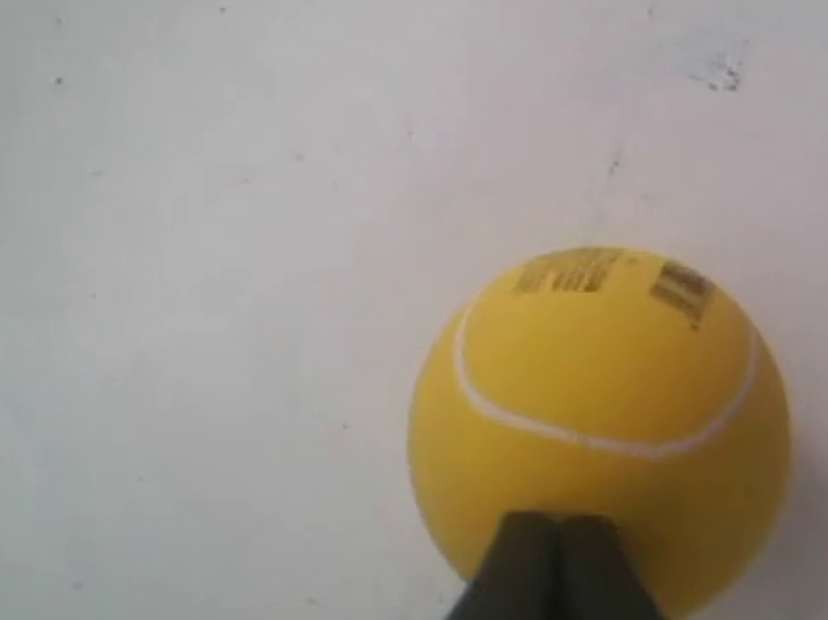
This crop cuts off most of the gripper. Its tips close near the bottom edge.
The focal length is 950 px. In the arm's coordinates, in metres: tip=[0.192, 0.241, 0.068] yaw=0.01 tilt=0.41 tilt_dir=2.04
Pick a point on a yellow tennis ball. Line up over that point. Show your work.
Yellow tennis ball: at (607, 386)
Spot straight below the gripper: (608, 510)
Offset right in the image ~ 0.006 m
Offset up in the image ~ 0.026 m
Image right, in the arm's axes = (cos(yaw), sin(yaw)) = (cos(0.01), sin(0.01)) = (1.000, 0.010)
Image up, in the arm's axes = (-sin(yaw), cos(yaw)) = (-0.010, 1.000)
Move = offset right * image right + offset up * image up = 0.006 * (1.000, 0.010) + 0.026 * (-0.010, 1.000) = (0.006, 0.026) m
Target = tip + move = (0.192, 0.241) + (0.006, 0.026) = (0.198, 0.267) m
Distance to move = sqrt(0.006**2 + 0.026**2) = 0.027 m
Lined up to begin with (within 0.02 m)? 0.027 >= 0.02, so no
